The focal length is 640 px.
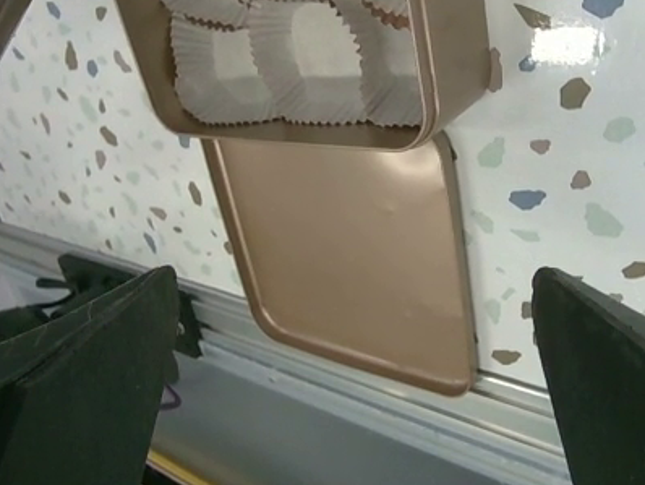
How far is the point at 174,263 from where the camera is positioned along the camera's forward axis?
561 millimetres

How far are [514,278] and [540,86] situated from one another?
0.362ft

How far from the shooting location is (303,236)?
43.0 cm

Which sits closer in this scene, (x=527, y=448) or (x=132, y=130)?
(x=527, y=448)

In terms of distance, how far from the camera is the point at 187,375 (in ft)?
2.125

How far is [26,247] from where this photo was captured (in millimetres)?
741

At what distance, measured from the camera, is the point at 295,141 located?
311 mm

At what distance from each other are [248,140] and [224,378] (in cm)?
32.8

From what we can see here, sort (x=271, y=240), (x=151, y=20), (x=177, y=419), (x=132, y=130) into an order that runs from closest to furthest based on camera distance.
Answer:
(x=151, y=20)
(x=271, y=240)
(x=132, y=130)
(x=177, y=419)

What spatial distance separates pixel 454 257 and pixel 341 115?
0.101 m

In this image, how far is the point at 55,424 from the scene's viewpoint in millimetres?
93

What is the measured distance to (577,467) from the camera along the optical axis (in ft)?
0.388

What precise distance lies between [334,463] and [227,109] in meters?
0.324

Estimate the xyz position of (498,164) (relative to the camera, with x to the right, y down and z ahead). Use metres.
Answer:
(0.088, -0.039, 0.314)

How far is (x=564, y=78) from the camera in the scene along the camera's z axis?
0.888ft

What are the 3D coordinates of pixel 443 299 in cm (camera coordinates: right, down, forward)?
(7.2, 3.4, 38.0)

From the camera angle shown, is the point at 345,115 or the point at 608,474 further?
the point at 345,115

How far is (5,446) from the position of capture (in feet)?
0.264

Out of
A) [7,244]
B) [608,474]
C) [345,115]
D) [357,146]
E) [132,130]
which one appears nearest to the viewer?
[608,474]

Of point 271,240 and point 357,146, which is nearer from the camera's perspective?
point 357,146

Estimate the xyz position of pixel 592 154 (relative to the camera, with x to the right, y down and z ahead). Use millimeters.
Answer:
(123, -40, 281)

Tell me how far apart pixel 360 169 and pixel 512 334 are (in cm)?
12.9

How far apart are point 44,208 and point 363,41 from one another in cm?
48.7
